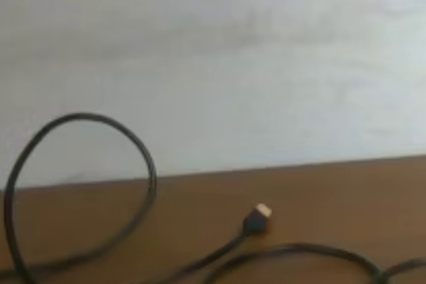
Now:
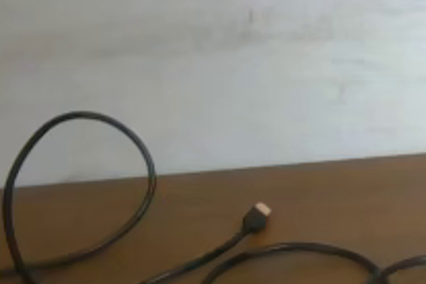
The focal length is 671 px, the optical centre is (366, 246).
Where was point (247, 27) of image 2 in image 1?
[249, 29]
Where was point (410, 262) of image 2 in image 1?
[411, 264]
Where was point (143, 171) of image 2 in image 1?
[143, 173]
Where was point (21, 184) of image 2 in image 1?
[22, 186]
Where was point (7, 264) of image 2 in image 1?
[8, 265]
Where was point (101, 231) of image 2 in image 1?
[102, 232]
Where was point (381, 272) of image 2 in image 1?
[382, 274]
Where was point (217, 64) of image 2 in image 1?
[218, 66]
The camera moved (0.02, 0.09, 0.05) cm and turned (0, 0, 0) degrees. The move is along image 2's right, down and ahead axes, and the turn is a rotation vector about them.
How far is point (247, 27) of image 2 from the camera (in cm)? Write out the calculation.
In image 1: (249, 29)
Lens distortion: small
With the camera's turn undone = (249, 29) rotated by (0, 0, 0) degrees = (249, 29)
Parallax in x = 249 - 247 = 2 px, too small to triangulate
Estimated depth ≈ 58.1 cm
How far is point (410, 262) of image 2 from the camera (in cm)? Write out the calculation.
In image 1: (411, 264)
Lens distortion: small
With the camera's turn undone = (411, 264) rotated by (0, 0, 0) degrees = (411, 264)
Parallax in y = 264 - 262 = 2 px, too small to triangulate
Estimated depth ≈ 46.5 cm
